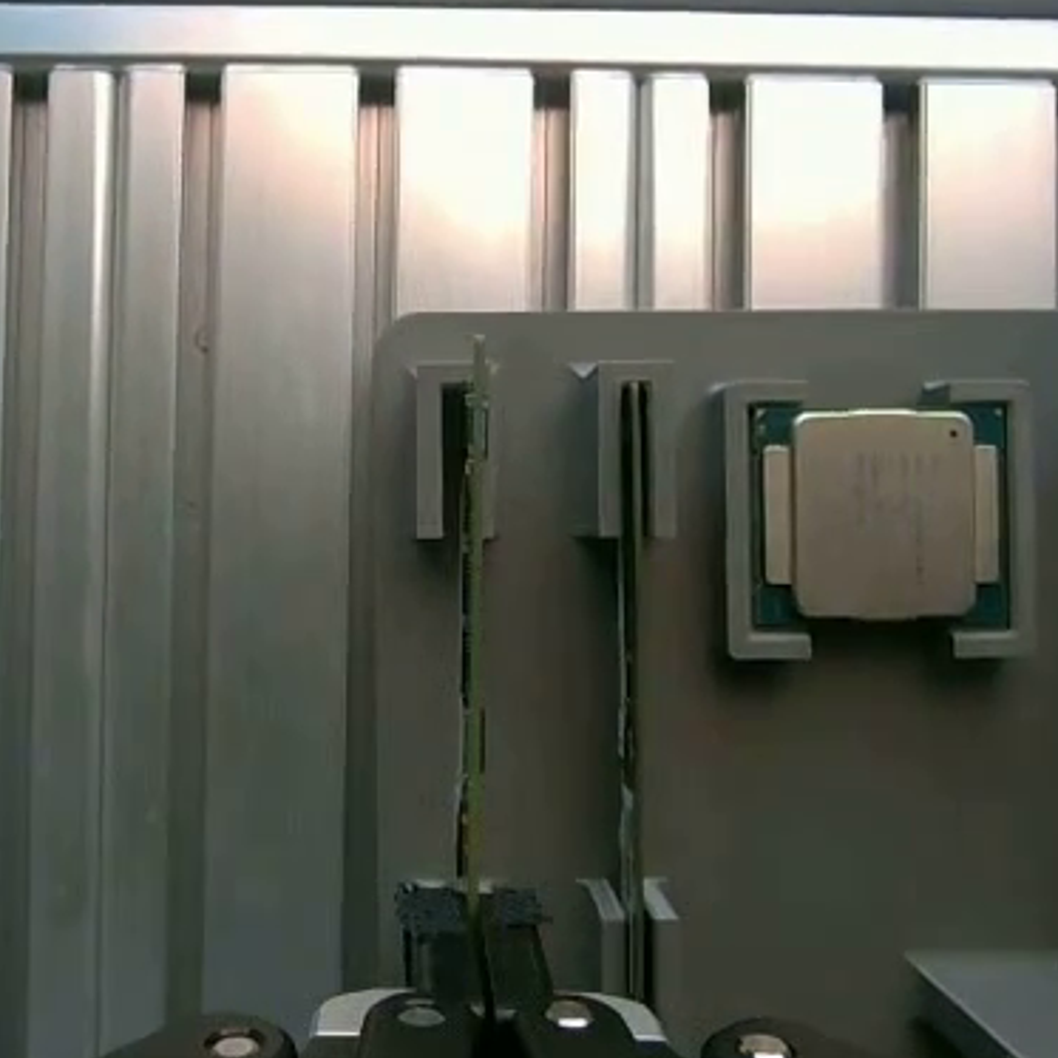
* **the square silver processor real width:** 38 mm.
